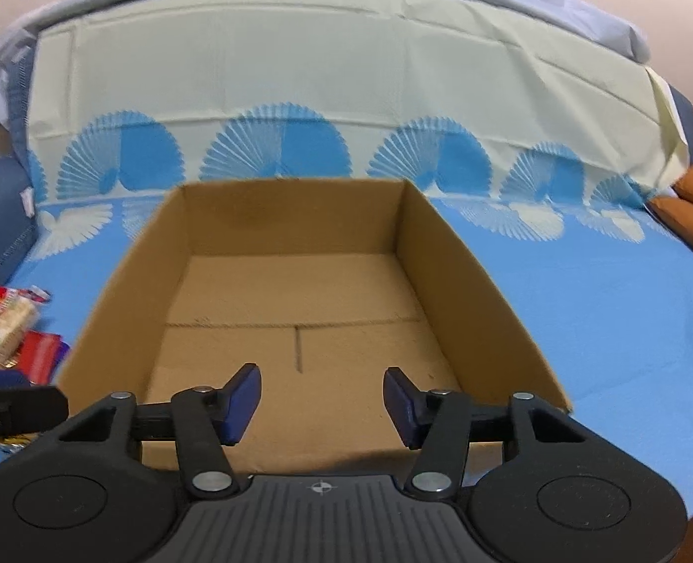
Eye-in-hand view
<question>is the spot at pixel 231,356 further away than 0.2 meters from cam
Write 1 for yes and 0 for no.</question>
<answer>1</answer>
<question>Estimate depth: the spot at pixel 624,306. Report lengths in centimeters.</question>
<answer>about 46.0 centimeters</answer>
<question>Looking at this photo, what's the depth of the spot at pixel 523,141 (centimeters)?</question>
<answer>about 70.4 centimeters</answer>
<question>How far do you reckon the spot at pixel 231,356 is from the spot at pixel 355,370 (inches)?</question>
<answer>about 4.5 inches</answer>
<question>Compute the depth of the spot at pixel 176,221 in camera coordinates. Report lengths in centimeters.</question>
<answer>about 38.8 centimeters</answer>
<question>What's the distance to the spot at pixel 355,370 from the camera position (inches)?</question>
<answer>about 12.7 inches</answer>
